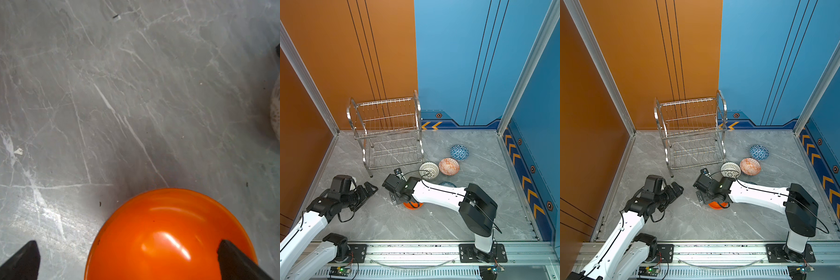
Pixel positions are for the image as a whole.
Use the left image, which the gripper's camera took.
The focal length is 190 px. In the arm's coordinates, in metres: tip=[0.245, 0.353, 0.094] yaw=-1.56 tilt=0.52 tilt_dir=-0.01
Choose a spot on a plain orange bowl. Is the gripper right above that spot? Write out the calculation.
Plain orange bowl: pixel (156, 256)
Going straight down, the gripper lands at: (126, 206)
Error right in the image ≈ 0.025 m
Error up in the image ≈ -0.031 m
Image right, in the arm's axes = (cos(yaw), sin(yaw)) = (cos(-1.56), sin(-1.56)) = (0.011, -1.000)
Image up, in the arm's axes = (-sin(yaw), cos(yaw)) = (1.000, 0.011)
Move = error right × image right + error up × image up = 0.025 × (0.011, -1.000) + (-0.031) × (1.000, 0.011) = (-0.031, -0.025) m
Target = tip + move = (0.245, 0.353) + (-0.031, -0.025) = (0.214, 0.328) m
Length of the move = √((-0.031)² + (-0.025)²) = 0.040 m
Lined up (within 0.02 m)? 0.040 ≥ 0.02, so no
